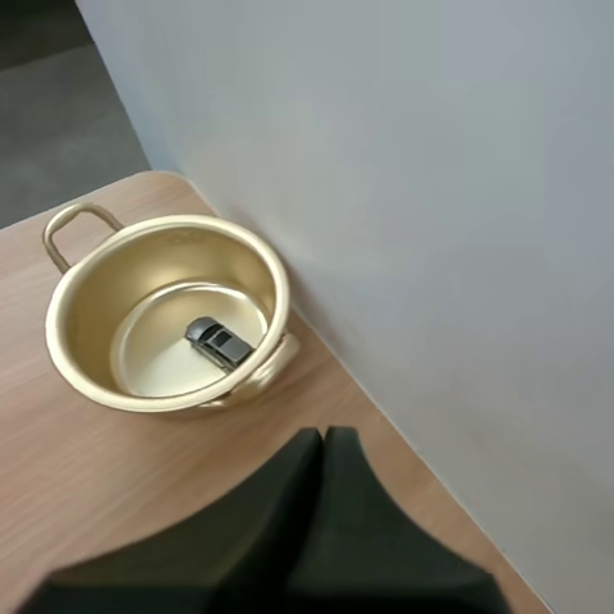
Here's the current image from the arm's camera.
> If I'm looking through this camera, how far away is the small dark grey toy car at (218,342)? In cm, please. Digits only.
38
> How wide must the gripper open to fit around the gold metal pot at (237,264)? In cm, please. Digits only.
16
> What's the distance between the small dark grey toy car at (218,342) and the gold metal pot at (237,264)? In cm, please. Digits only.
7
